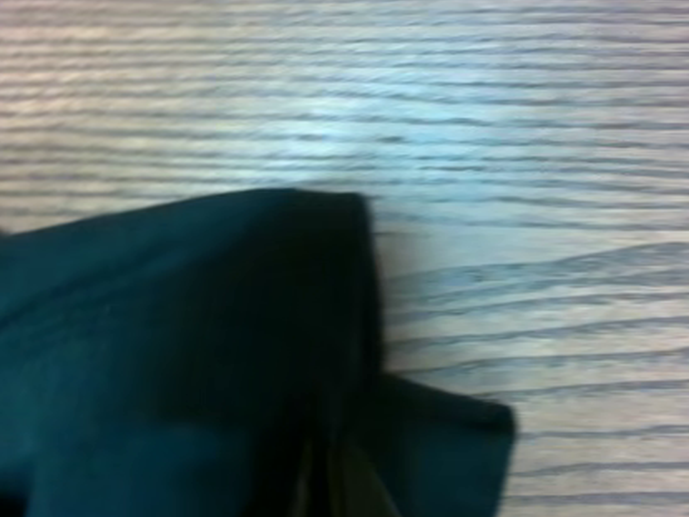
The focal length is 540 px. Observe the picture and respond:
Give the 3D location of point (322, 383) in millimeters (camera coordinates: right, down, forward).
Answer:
(-6, 33, 144)

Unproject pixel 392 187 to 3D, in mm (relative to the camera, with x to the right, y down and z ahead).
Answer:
(13, -19, 147)

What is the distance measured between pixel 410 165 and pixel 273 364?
65mm

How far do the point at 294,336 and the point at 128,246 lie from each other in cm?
5.1

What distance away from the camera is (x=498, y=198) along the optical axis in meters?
0.146

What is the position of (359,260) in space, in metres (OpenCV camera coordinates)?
(0.004, 0.000, 0.146)

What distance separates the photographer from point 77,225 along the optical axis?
0.144m

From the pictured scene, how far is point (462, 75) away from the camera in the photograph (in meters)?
0.146

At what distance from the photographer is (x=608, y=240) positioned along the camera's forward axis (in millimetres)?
146

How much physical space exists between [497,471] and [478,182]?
78 millimetres

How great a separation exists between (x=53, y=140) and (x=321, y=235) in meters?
0.081

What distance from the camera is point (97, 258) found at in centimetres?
14.0

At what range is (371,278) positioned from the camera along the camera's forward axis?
14.7 cm

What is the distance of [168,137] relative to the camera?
0.148 meters

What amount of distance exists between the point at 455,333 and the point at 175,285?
0.251 feet

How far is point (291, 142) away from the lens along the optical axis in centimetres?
14.8

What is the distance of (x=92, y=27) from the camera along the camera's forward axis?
5.85 inches

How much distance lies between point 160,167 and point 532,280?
0.349ft
